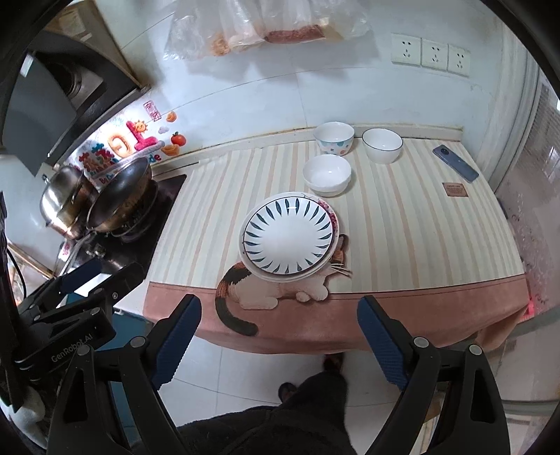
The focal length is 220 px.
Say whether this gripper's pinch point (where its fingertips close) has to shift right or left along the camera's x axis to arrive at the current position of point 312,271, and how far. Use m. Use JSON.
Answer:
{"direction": "right", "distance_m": 0.055}

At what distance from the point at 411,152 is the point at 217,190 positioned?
1.875 ft

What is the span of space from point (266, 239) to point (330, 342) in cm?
23.4

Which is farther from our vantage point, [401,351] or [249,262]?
[249,262]

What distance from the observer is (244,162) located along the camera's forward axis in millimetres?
630

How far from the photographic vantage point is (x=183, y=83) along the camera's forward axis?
454 millimetres

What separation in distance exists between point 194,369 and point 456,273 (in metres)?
1.334

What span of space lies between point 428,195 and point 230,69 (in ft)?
1.928

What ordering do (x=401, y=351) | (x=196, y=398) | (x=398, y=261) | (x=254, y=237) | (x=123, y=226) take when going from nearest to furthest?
(x=401, y=351) < (x=398, y=261) < (x=254, y=237) < (x=123, y=226) < (x=196, y=398)

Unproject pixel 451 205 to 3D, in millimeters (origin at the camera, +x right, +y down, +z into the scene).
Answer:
(408, -76, 388)

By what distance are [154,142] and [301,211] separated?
60.8cm

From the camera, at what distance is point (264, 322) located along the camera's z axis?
37.4 cm

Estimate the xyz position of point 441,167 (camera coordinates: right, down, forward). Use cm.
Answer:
(44.3, -19.0, 44.7)

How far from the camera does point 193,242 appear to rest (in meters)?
0.515

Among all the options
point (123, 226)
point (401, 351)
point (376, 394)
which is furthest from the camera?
point (376, 394)

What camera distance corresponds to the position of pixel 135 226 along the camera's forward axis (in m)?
0.546

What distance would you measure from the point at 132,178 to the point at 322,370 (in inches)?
45.57

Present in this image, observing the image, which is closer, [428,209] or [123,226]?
[428,209]

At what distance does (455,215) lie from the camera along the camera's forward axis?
374 mm

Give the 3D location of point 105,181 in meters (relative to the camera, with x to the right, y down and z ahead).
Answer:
(-0.883, -0.286, 0.811)

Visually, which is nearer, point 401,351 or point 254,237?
point 401,351

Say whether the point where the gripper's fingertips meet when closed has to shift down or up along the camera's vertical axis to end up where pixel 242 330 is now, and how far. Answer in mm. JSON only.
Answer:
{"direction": "down", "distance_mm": 136}

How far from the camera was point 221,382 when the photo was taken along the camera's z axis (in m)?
0.981

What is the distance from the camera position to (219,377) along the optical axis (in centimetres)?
99.5

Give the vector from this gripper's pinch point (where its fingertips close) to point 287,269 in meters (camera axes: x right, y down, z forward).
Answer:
(0.014, 0.021, 0.260)

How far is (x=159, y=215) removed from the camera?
0.605 metres

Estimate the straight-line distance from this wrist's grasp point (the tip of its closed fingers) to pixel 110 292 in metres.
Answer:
0.118
